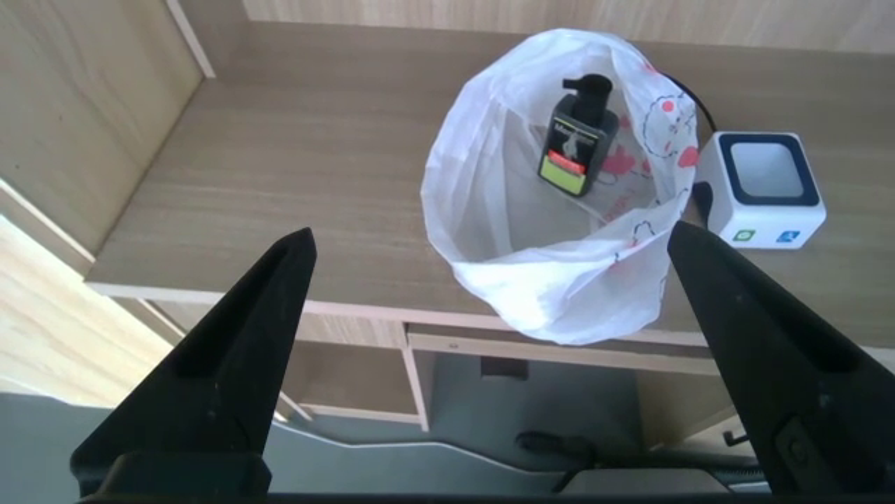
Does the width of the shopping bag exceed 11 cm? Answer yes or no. Yes.
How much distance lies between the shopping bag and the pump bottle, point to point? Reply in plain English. About 9.4 cm.
